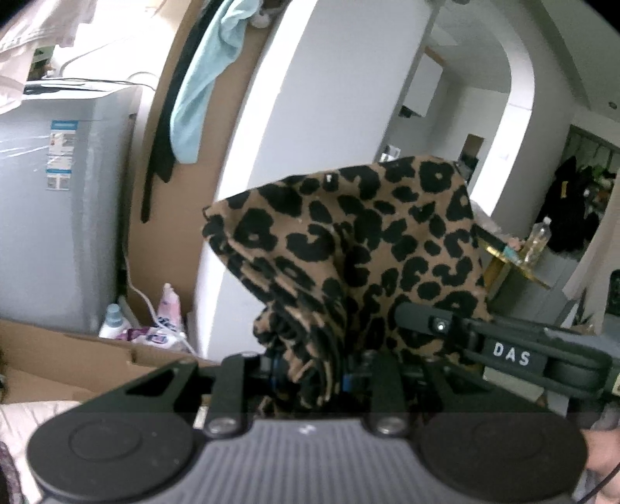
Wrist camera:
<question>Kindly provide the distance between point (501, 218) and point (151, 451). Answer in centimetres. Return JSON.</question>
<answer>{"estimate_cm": 228.1}</answer>
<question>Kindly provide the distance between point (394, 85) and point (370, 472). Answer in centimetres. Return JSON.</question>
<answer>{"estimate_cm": 53.8}</answer>
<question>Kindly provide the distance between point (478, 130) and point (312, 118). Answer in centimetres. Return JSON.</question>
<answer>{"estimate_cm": 301.6}</answer>
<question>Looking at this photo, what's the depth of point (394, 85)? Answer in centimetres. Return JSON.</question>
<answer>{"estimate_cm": 41.2}</answer>
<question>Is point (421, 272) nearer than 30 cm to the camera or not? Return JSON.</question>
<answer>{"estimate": true}</answer>
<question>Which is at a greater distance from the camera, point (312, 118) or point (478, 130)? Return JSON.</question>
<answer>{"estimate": "point (478, 130)"}</answer>
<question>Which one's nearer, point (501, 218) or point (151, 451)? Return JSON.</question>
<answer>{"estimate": "point (151, 451)"}</answer>
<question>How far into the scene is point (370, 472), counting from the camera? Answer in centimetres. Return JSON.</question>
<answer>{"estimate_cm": 4.5}</answer>
